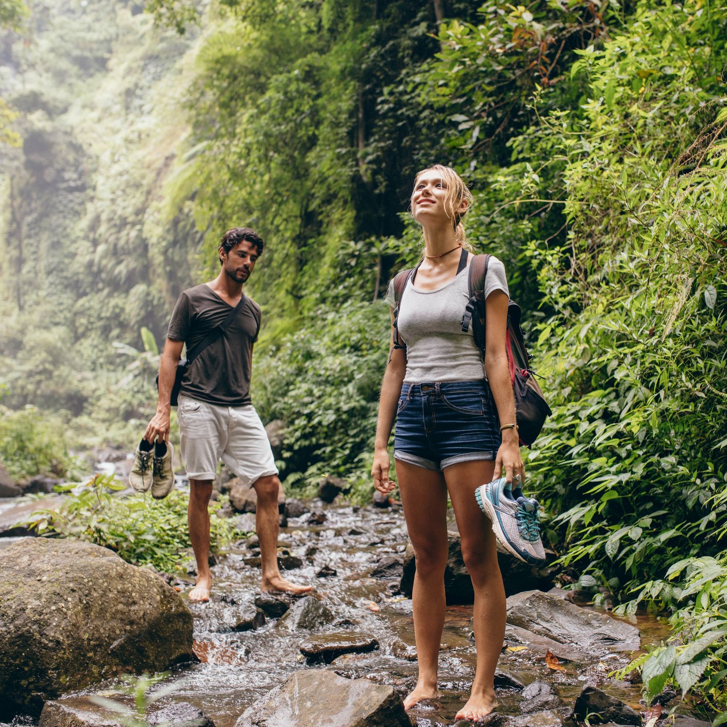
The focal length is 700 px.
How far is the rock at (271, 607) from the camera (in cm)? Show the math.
Endpoints: (254, 604), (289, 604)
Physical span ≈ 21.0 cm
Span in the image = 289 − 254 = 35 px
Distance from the camera = focal length × physical span ÷ span in the image = 700 × 21.0 ÷ 35 = 420.0 cm
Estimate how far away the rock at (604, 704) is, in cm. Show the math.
Endpoints: (574, 708), (641, 717)
Physical span ≈ 24.6 cm
Span in the image = √((641 − 574)² + (717 − 708)²) = 68 px
Distance from the camera = focal length × physical span ÷ span in the image = 700 × 24.6 ÷ 68 = 253.2 cm
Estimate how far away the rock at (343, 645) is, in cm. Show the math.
Endpoints: (300, 652), (378, 641)
Physical span ≈ 38.7 cm
Span in the image = √((378 − 300)² + (652 − 641)²) = 79 px
Distance from the camera = focal length × physical span ÷ span in the image = 700 × 38.7 ÷ 79 = 342.9 cm
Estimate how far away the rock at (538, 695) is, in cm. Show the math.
Endpoints: (519, 704), (562, 704)
Physical span ≈ 16.4 cm
Span in the image = 562 − 519 = 43 px
Distance from the camera = focal length × physical span ÷ span in the image = 700 × 16.4 ÷ 43 = 267.0 cm
